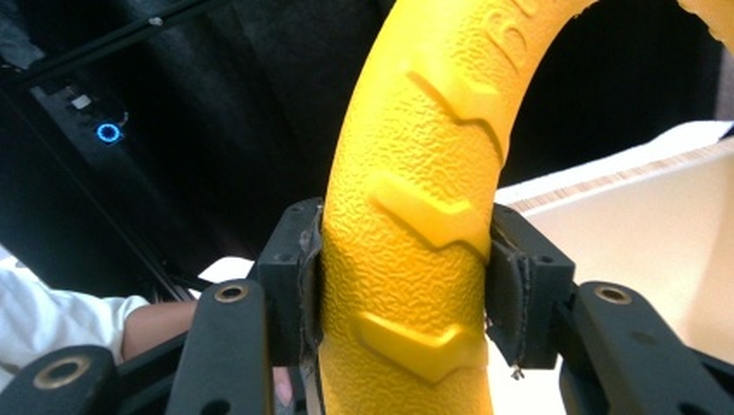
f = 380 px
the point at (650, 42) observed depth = 106.0cm
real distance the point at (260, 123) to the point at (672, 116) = 129.5cm
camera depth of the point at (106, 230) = 119.3cm
